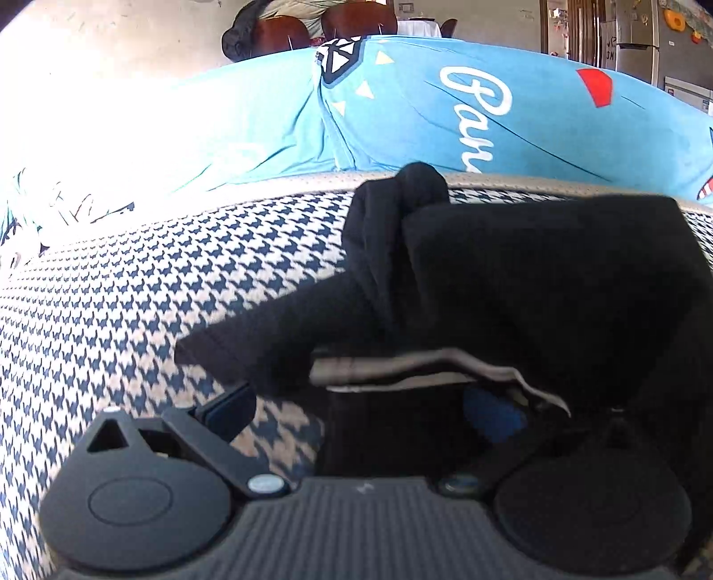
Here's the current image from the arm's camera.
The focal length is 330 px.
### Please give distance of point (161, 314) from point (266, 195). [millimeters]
Around 185 mm.

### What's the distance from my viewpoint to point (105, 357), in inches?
Around 8.1 in.

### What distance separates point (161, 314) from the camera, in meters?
Around 0.231 m.

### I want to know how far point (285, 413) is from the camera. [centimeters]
Around 16.8 cm.

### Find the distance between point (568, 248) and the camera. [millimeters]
Around 106 mm.

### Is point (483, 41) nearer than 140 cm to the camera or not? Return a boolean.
False

